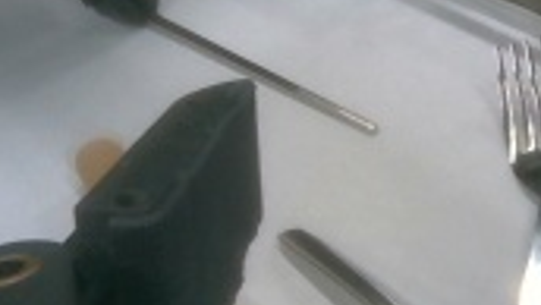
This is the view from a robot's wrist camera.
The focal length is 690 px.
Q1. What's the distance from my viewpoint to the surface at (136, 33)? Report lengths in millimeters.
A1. 346 millimeters

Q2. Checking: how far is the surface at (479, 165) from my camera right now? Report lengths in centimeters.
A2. 23.2 centimeters

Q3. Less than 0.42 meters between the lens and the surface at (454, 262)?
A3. yes

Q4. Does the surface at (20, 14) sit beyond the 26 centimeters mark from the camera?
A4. yes

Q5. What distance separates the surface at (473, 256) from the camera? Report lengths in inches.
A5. 8.2 inches

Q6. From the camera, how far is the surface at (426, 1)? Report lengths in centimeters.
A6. 30.1 centimeters

